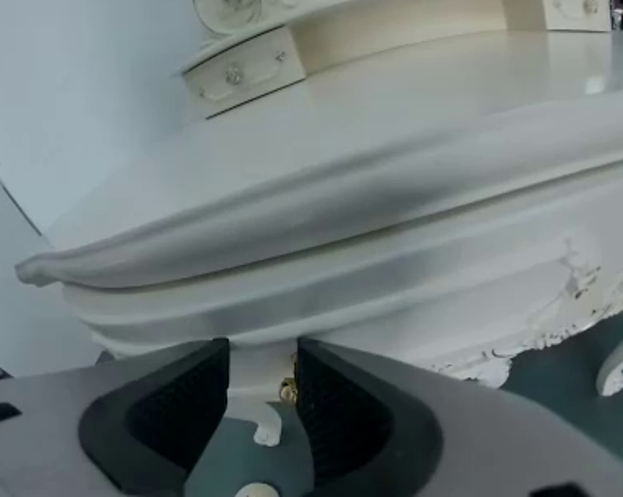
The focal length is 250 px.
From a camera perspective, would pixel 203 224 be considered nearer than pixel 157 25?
Yes

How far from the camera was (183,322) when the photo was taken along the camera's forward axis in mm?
103

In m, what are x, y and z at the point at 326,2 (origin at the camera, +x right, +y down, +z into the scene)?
(0.031, -0.294, 0.215)

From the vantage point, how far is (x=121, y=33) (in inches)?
11.70

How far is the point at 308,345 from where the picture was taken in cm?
10.1

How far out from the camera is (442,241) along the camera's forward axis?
9.7cm

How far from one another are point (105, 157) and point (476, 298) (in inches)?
31.32

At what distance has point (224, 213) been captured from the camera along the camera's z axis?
0.085 meters

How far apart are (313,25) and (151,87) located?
377mm

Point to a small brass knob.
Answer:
[285,394]

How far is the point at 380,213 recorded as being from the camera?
0.290ft

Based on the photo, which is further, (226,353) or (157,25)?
(157,25)

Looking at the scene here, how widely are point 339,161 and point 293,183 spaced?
1.7cm

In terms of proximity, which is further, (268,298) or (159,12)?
(159,12)

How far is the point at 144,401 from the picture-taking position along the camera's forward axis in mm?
53

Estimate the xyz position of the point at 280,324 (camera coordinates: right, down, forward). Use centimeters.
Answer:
(-1.3, 3.4, 10.7)

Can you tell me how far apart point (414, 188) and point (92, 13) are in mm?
698

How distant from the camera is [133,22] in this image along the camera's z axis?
0.287 metres
